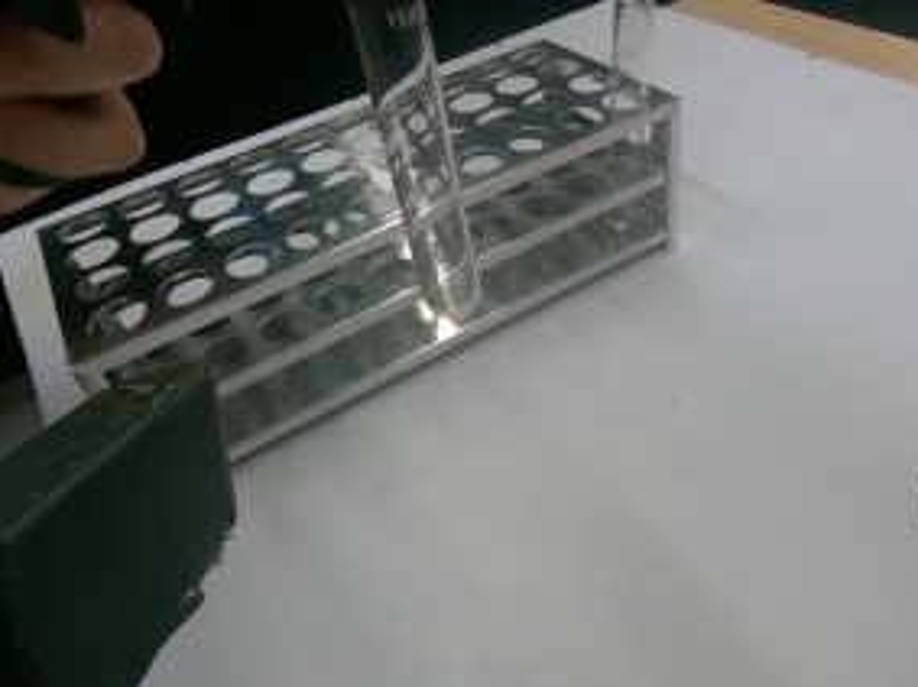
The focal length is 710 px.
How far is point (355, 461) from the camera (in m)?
0.271
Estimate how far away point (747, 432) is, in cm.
25.6
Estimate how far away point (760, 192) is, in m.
0.361
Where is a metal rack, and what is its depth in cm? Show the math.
Position in the image: (238, 270)
Edge pixels: (72, 369), (677, 135)
Apparent size = sqrt((677 - 72)^2 + (369 - 135)^2) = 649 px
Actual size: about 24.1 cm
Depth = focal length * actual size / apparent size = 710 * 24.1 / 649 = 26.4 cm
